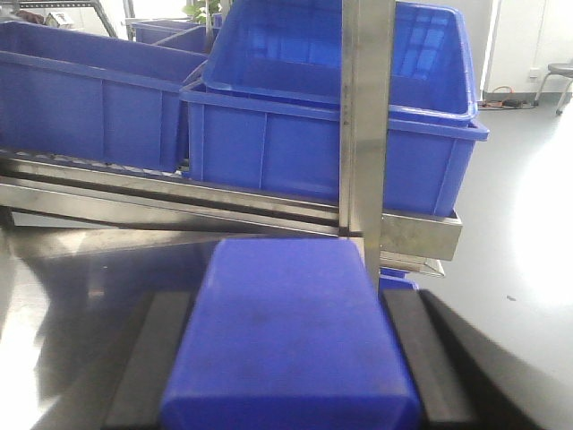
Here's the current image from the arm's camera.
[request] I'd like the distance from the camera to the surface at (x=51, y=217). Measure in meters.
[reply] The depth is 0.719 metres.
[request] Is the surface at (x=235, y=339) farther from the camera than the surface at (x=332, y=219), or is it the other way around?
[reply] The surface at (x=332, y=219) is the more distant one.
[request] I want to know how far the surface at (x=188, y=66) is from the camera. Measure in meters.
[reply] About 0.926 metres.
